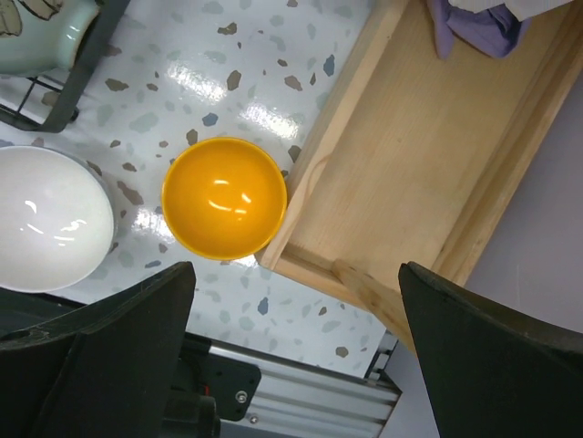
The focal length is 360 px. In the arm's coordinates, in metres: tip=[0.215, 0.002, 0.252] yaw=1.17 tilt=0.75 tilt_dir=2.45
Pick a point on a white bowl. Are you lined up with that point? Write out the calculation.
White bowl: at (57, 227)
Where the gripper would land if lowered vertically: (240, 206)
Offset right in the picture ≈ -0.174 m
Offset up in the picture ≈ -0.017 m
Picture right, in the arm's axes = (cos(yaw), sin(yaw)) = (cos(1.17), sin(1.17)) = (0.390, 0.921)
Picture up, in the arm's axes = (-sin(yaw), cos(yaw)) = (-0.921, 0.390)
Move = offset right × picture right + offset up × picture up = -0.174 × (0.390, 0.921) + (-0.017) × (-0.921, 0.390) = (-0.052, -0.167) m
Target = tip + move = (0.215, 0.002) + (-0.052, -0.167) = (0.163, -0.165) m
Distance to move = √((-0.052)² + (-0.167)²) = 0.175 m
Lined up (within 0.02 m)? 0.175 ≥ 0.02, so no
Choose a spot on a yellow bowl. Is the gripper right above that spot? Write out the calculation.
Yellow bowl: at (223, 189)
Where the gripper would land if lowered vertically: (240, 206)
Offset right in the picture ≈ -0.016 m
Offset up in the picture ≈ 0.018 m
Picture right, in the arm's axes = (cos(yaw), sin(yaw)) = (cos(1.17), sin(1.17)) = (0.390, 0.921)
Picture up, in the arm's axes = (-sin(yaw), cos(yaw)) = (-0.921, 0.390)
Move = offset right × picture right + offset up × picture up = -0.016 × (0.390, 0.921) + 0.018 × (-0.921, 0.390) = (-0.023, -0.008) m
Target = tip + move = (0.215, 0.002) + (-0.023, -0.008) = (0.192, -0.006) m
Distance to move = √((-0.023)² + (-0.008)²) = 0.024 m
Lined up (within 0.02 m)? 0.024 ≥ 0.02, so no
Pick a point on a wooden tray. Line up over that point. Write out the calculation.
Wooden tray: at (422, 143)
Where the gripper would land if lowered vertically: (240, 206)
Offset right in the picture ≈ 0.214 m
Offset up in the picture ≈ 0.066 m
Picture right, in the arm's axes = (cos(yaw), sin(yaw)) = (cos(1.17), sin(1.17)) = (0.390, 0.921)
Picture up, in the arm's axes = (-sin(yaw), cos(yaw)) = (-0.921, 0.390)
Move = offset right × picture right + offset up × picture up = 0.214 × (0.390, 0.921) + 0.066 × (-0.921, 0.390) = (0.023, 0.223) m
Target = tip + move = (0.215, 0.002) + (0.023, 0.223) = (0.238, 0.225) m
Distance to move = √(0.023² + 0.223²) = 0.224 m
Lined up before the move (within 0.02 m)? 0.224 ≥ 0.02, so no
